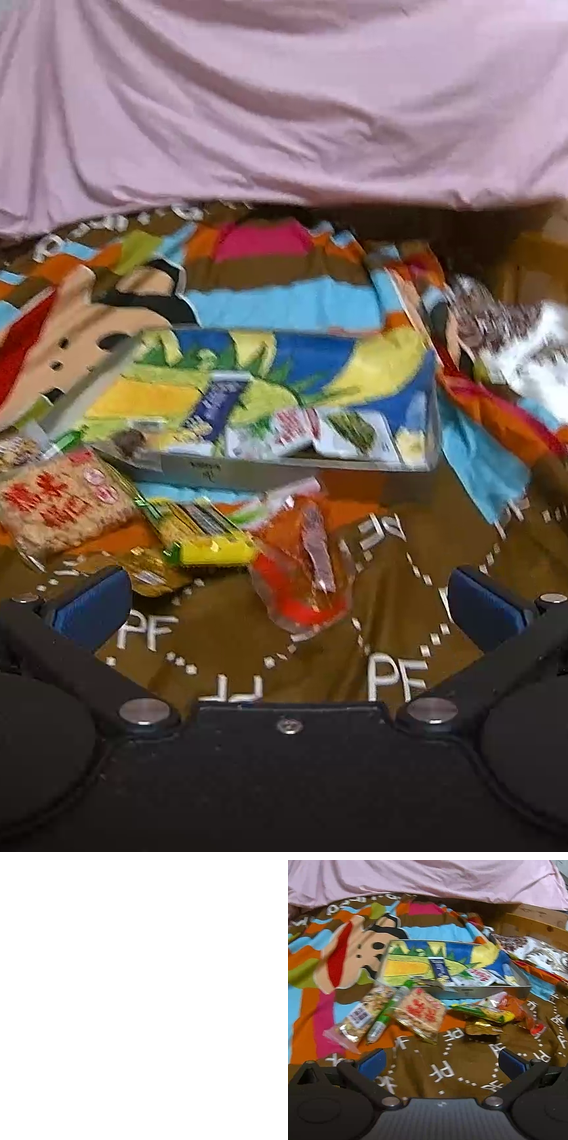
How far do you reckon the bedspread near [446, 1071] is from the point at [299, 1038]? 20.5 cm
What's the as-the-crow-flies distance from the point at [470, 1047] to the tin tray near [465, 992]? 14.1 cm
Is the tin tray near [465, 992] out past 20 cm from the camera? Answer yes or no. yes
